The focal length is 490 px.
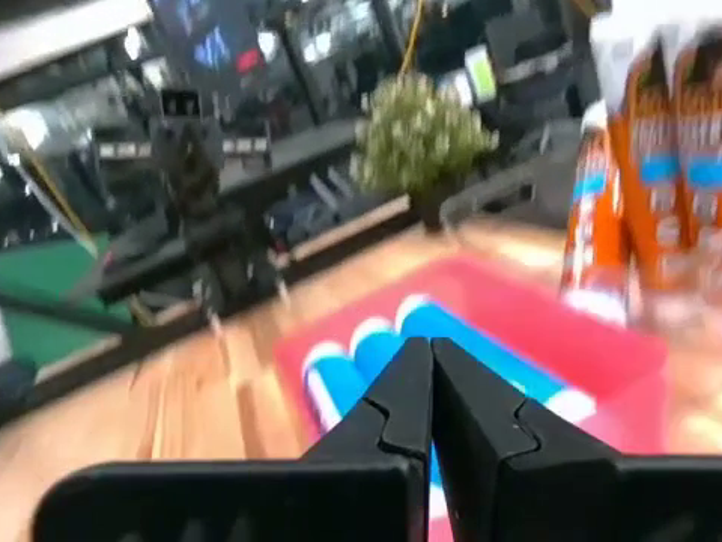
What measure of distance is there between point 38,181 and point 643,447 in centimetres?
385.8

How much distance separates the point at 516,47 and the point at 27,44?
291.2 centimetres

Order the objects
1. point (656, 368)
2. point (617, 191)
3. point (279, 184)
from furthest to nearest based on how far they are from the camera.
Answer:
point (279, 184), point (617, 191), point (656, 368)

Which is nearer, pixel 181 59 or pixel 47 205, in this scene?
pixel 181 59

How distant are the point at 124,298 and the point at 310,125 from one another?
2.770 feet

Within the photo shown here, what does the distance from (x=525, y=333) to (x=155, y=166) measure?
16.64 inches

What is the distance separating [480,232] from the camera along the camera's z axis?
26.54 inches

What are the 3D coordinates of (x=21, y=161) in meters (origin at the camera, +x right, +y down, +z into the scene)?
(-2.175, -0.701, 3.245)

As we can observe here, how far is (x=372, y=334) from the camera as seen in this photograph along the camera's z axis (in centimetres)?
42.4

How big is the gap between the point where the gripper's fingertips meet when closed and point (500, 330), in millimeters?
333

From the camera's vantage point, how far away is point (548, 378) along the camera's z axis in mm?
289

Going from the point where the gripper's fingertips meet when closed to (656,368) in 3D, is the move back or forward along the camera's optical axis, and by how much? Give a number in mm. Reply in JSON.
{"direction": "forward", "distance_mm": 125}

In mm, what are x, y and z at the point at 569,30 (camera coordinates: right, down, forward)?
(1365, -1573, 3104)

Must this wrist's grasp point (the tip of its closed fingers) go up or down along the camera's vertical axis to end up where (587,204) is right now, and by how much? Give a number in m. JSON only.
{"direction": "up", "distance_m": 0.072}

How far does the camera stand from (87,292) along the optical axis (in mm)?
1015

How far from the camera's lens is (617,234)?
0.359m

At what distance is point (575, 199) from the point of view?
0.398 metres

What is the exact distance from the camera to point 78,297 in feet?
3.320

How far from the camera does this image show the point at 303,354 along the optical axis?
0.433 metres

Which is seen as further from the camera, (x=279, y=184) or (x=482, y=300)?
(x=279, y=184)

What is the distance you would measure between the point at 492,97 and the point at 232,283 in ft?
6.969

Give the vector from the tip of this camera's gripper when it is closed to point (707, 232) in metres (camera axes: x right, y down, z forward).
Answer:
(0.202, -0.043, 0.186)

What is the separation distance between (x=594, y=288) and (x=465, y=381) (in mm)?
300

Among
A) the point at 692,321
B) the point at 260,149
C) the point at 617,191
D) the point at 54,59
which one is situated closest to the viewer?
the point at 692,321

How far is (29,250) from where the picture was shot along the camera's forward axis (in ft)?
10.820

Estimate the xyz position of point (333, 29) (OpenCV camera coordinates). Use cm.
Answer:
(-18.4, -162.7, 329.6)

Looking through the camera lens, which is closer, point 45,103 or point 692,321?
point 692,321
